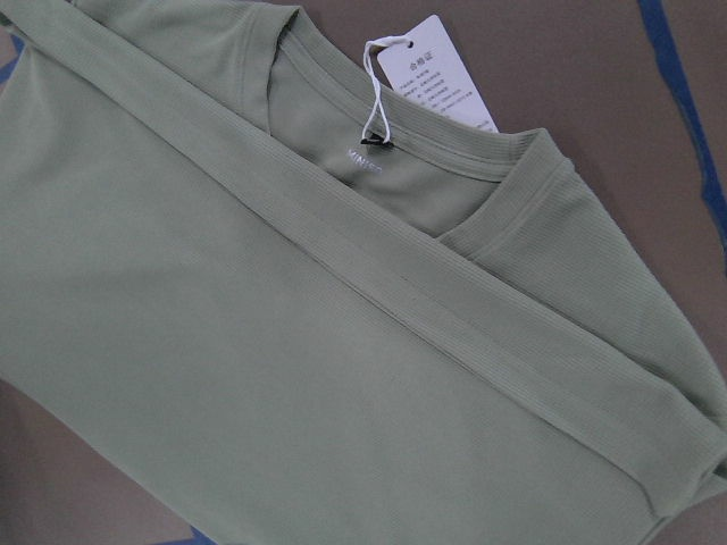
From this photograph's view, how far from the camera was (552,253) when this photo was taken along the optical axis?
0.945 ft

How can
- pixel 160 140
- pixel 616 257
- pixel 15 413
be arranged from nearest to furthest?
1. pixel 616 257
2. pixel 160 140
3. pixel 15 413

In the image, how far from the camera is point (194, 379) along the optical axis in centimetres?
37.6

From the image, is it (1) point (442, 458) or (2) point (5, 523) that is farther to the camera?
(2) point (5, 523)

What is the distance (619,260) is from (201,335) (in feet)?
0.887

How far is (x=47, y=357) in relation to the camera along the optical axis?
417 mm

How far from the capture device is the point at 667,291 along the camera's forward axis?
27.4 cm

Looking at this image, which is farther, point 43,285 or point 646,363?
point 43,285

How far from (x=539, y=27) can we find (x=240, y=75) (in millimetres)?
178

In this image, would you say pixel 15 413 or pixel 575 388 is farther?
pixel 15 413

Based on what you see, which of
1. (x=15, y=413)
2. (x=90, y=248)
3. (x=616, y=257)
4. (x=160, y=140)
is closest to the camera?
(x=616, y=257)

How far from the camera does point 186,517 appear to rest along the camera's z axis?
0.392 meters

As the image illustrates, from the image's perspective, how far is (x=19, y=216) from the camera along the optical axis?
15.99 inches

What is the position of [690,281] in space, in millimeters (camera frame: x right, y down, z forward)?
(167, 5, 269)

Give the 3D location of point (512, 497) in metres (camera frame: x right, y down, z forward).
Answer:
(0.088, 0.135, 0.312)

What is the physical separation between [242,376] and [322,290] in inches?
3.45

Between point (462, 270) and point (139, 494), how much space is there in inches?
12.25

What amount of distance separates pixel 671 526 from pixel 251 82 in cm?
35.4

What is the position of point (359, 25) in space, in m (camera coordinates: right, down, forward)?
(-0.003, -0.142, 0.303)

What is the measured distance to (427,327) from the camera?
12.46 inches

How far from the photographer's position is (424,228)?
0.309 m

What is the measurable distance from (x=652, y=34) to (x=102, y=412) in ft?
1.439

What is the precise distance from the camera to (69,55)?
36.8cm
